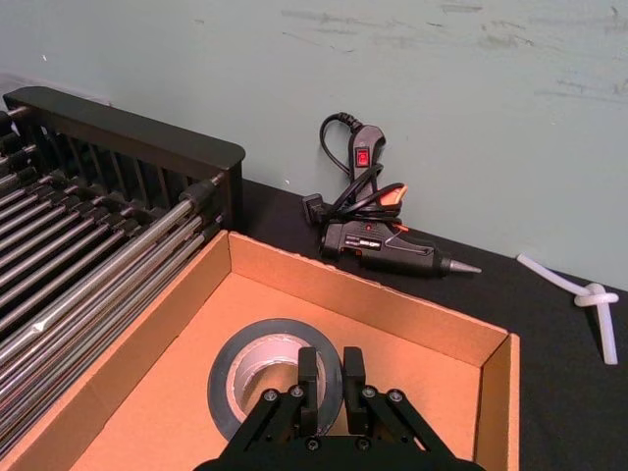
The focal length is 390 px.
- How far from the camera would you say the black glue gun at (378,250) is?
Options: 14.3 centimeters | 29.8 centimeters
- 29.8 centimeters
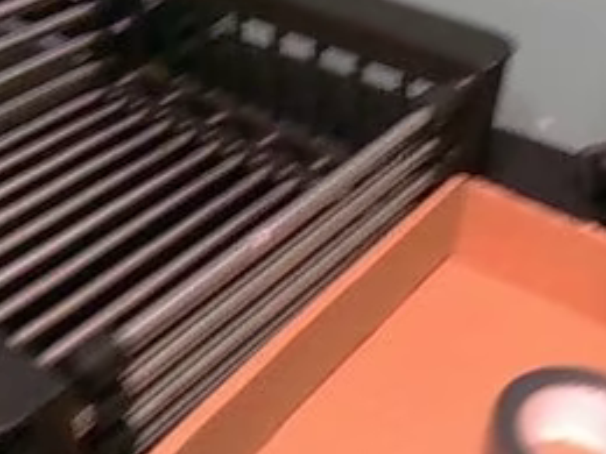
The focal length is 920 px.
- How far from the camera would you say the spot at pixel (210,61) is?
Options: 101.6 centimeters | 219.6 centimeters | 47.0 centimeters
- 47.0 centimeters
